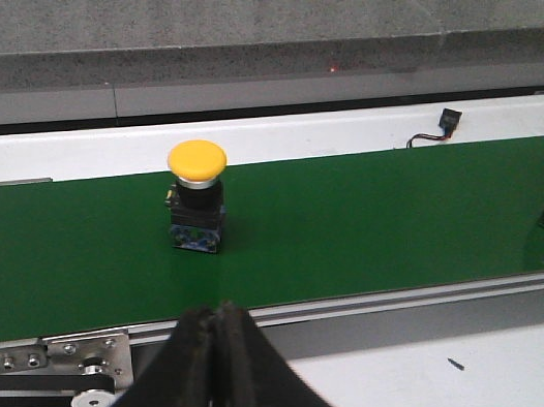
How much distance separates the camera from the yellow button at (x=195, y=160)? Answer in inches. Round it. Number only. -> 12
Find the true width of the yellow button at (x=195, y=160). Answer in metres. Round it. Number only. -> 0.04
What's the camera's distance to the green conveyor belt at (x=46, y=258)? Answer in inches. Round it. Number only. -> 14
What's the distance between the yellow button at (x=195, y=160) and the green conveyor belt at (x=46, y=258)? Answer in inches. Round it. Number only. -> 5
